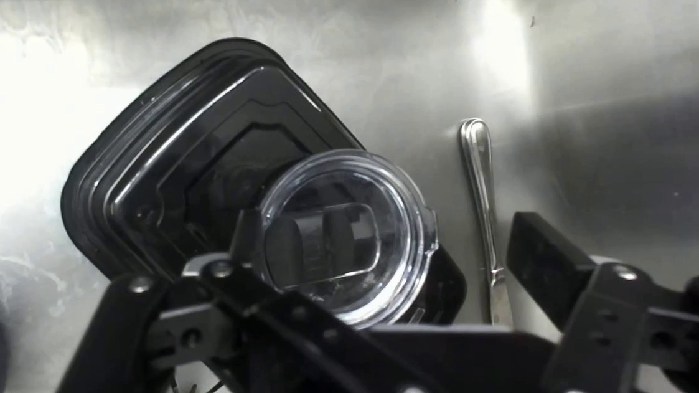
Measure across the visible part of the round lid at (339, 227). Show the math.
Actual size: about 8.7 cm
Edge pixels: (268, 191), (425, 271)
Size in the image = sqrt((425 - 268)^2 + (271 - 191)^2) = 176 px
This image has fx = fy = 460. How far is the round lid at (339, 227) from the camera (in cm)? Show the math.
Depth = focal length * actual size / size in the image = 460 * 8.7 / 176 = 22.7 cm
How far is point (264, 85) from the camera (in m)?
0.217
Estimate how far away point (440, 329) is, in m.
0.098
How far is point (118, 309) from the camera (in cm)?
9.8
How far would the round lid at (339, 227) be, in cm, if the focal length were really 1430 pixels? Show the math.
Depth = focal length * actual size / size in the image = 1430 * 8.7 / 176 = 70.7 cm
